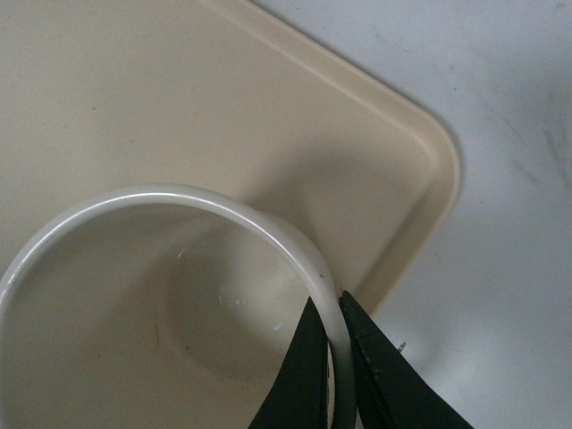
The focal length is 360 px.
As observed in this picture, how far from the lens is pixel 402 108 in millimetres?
174

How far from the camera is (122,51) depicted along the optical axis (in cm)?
20.1

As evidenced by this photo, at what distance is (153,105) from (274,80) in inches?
2.69

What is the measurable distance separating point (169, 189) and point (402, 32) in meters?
0.163

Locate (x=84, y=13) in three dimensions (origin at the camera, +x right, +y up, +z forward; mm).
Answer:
(-118, 120, 207)

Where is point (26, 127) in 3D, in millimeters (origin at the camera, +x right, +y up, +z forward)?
(-150, 53, 203)

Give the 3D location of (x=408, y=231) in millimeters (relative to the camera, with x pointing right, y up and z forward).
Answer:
(59, -6, 172)

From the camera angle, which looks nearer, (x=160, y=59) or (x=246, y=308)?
(x=246, y=308)

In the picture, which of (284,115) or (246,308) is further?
(284,115)

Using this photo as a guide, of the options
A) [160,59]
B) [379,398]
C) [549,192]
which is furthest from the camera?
[160,59]

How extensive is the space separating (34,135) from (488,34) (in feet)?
0.832

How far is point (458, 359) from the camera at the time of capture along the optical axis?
6.66 inches

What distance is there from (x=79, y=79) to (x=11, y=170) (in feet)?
0.212

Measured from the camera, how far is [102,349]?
0.128m

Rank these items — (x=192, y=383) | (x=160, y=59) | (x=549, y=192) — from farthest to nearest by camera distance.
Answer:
(x=160, y=59) > (x=549, y=192) > (x=192, y=383)

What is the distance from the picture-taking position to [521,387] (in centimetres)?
16.6

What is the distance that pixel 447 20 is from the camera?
184 millimetres

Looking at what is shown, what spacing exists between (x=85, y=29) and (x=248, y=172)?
13.2 centimetres

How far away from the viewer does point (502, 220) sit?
0.567 ft

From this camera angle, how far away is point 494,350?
168 millimetres

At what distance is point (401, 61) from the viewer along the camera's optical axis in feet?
0.607

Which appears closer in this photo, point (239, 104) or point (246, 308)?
point (246, 308)

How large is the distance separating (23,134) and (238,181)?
0.131 meters
